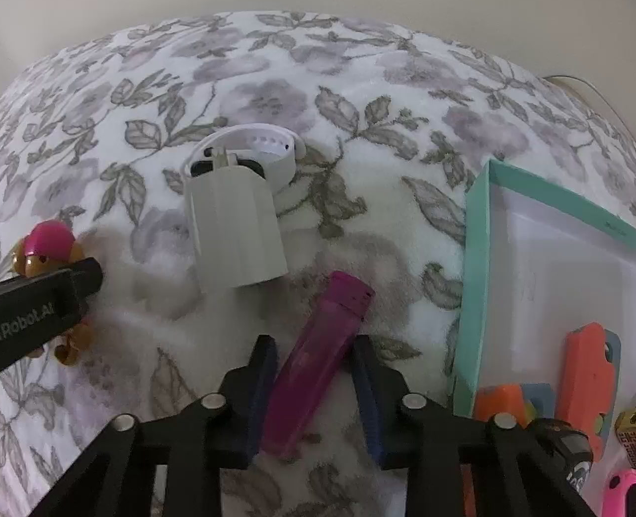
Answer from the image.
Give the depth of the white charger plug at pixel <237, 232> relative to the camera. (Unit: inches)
4.3 in.

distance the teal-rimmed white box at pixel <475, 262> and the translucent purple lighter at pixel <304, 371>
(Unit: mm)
87 mm.

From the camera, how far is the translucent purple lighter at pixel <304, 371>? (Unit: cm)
11.3 cm.

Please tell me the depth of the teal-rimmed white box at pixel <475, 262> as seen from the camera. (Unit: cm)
12.3 cm.

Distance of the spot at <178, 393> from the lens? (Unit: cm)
11.6 cm.

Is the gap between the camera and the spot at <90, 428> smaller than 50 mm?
No.

